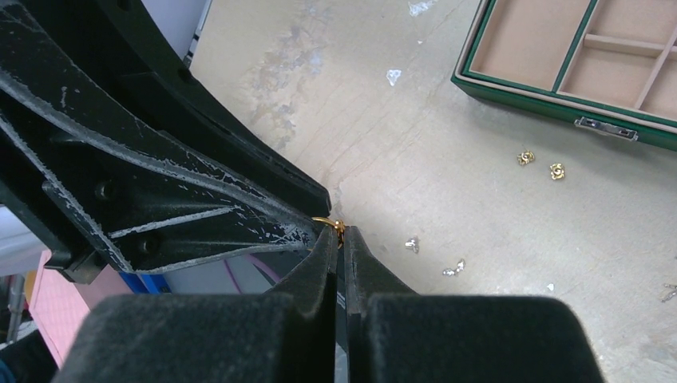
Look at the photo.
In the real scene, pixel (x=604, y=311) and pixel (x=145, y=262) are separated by 33.3cm, point to point.
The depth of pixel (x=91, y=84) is 10.8cm.
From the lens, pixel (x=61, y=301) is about 59.2cm away.
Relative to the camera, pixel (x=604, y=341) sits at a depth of 28.2cm.
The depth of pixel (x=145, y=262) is 14.5cm.
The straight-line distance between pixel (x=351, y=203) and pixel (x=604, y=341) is 26.6cm.
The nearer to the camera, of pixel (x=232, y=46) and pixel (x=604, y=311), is pixel (x=604, y=311).
